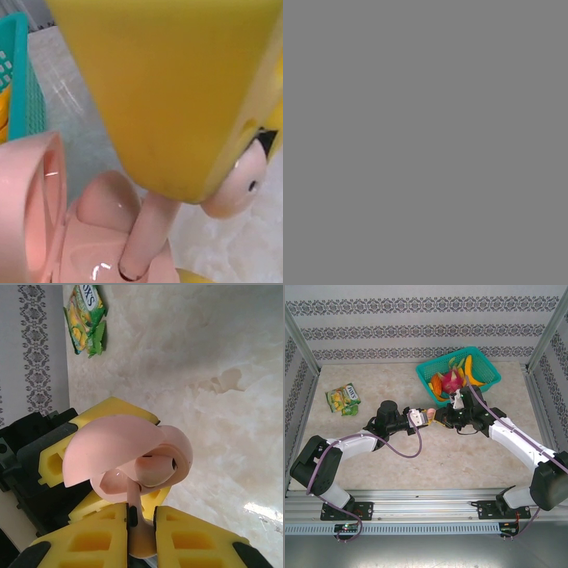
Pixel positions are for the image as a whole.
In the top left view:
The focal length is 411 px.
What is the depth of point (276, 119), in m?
0.072
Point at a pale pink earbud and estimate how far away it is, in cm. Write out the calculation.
Position in the image: (238, 179)
Edge pixels: (214, 217), (265, 154)
Size in pixels = √((265 − 214)² + (217 − 154)²) = 81 px
True size ≈ 1.4 cm
Distance = focal length × true size / size in pixels = 411 × 1.4 / 81 = 7.1 cm
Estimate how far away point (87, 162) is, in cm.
40.0
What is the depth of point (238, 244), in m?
0.273
